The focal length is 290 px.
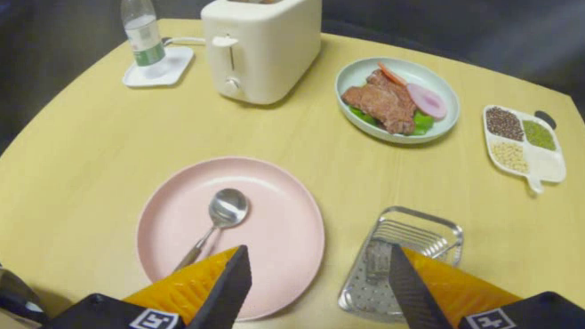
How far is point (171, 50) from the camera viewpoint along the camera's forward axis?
57.1cm

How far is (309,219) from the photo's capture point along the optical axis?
31.6 cm

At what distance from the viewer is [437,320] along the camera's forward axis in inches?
2.97

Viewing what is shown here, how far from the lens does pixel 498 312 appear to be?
6.3cm

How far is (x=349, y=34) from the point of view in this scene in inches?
24.84

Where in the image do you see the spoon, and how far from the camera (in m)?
(217, 220), 0.323 m

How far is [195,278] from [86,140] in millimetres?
458

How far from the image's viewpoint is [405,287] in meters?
0.116

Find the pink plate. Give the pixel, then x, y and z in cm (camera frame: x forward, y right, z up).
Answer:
(279,233), at (31.8, -1.6, -8.8)

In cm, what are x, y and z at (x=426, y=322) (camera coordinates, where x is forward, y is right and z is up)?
(8.4, 4.6, -6.9)

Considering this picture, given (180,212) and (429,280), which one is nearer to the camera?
(429,280)

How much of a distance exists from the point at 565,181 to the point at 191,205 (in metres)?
0.576

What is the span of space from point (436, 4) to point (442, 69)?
6.76 inches

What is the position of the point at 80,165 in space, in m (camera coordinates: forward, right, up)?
(0.388, -0.354, -0.014)

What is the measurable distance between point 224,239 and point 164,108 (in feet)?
0.943

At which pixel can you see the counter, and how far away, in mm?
(92,162), 391 mm

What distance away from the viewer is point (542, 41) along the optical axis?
15.64 inches

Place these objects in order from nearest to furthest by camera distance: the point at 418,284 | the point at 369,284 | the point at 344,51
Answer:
the point at 418,284 < the point at 369,284 < the point at 344,51

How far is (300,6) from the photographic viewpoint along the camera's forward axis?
0.361 meters

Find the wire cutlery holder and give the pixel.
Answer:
[373,276]

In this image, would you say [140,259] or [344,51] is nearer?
[140,259]
